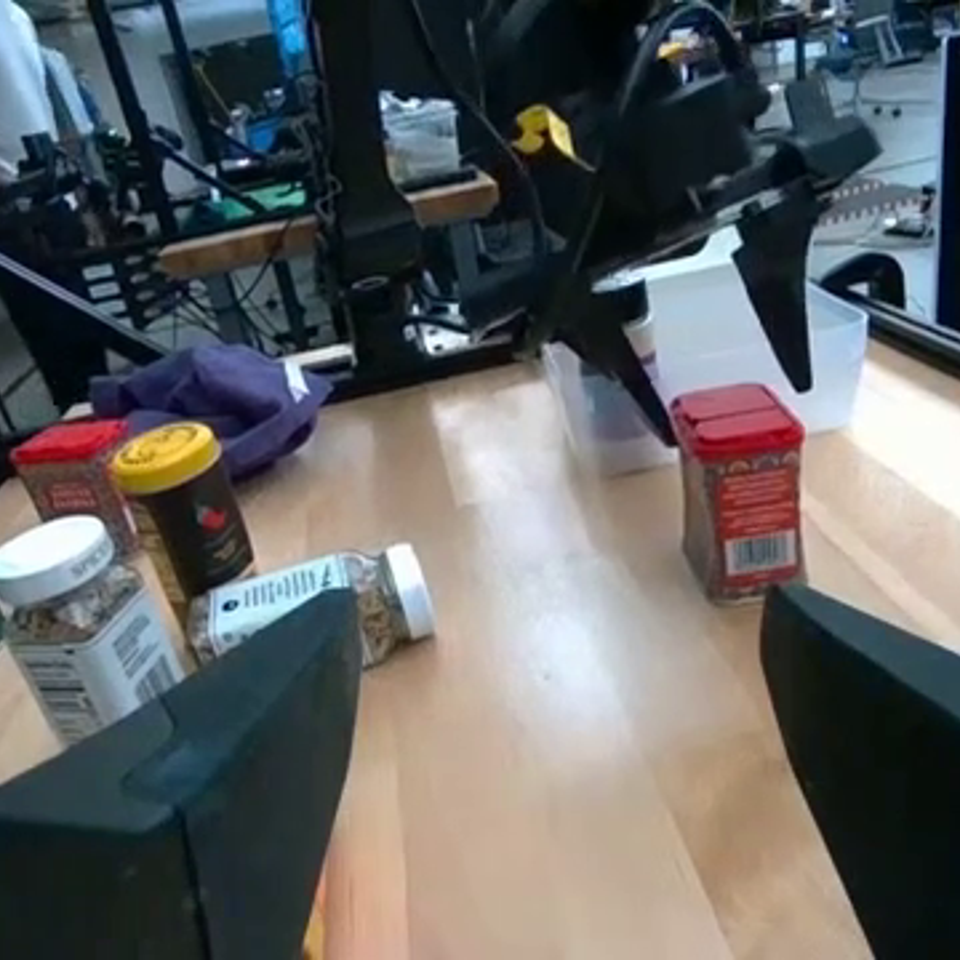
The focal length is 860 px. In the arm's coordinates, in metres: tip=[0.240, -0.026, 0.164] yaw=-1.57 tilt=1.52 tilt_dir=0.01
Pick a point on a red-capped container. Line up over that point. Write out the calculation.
Red-capped container: at (737, 428)
Going straight down, the gripper lands: below the image
Error right in the image: about 0.087 m
Error up in the image: about 0.262 m
Image right, in the arm's axes = (cos(yaw), sin(yaw)) = (cos(-1.57), sin(-1.57)) = (0.001, -1.000)
Image up, in the arm's axes = (-sin(yaw), cos(yaw)) = (1.000, 0.001)
Move = error right * image right + error up * image up = 0.087 * (0.001, -1.000) + 0.262 * (1.000, 0.001) = (0.262, -0.087) m
New position = tip + move = (0.240, -0.026) + (0.262, -0.087) = (0.502, -0.113) m
Length of the move = sqrt(0.262^2 + (-0.087)^2) = 0.276 m
Lined up to begin with (within 0.02 m)? 0.276 >= 0.02, so no
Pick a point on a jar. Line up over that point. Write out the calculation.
Jar: at (92, 636)
Going straight down, the gripper lands: below the image
Error right in the image: about -0.185 m
Error up in the image: about 0.190 m
Image right, in the arm's axes = (cos(yaw), sin(yaw)) = (cos(-1.57), sin(-1.57)) = (0.001, -1.000)
Image up, in the arm's axes = (-sin(yaw), cos(yaw)) = (1.000, 0.001)
Move = error right * image right + error up * image up = -0.185 * (0.001, -1.000) + 0.190 * (1.000, 0.001) = (0.190, 0.185) m
New position = tip + move = (0.240, -0.026) + (0.190, 0.185) = (0.430, 0.159) m
Length of the move = sqrt(0.190^2 + 0.185^2) = 0.265 m
Lined up to begin with (within 0.02 m)? 0.265 >= 0.02, so no
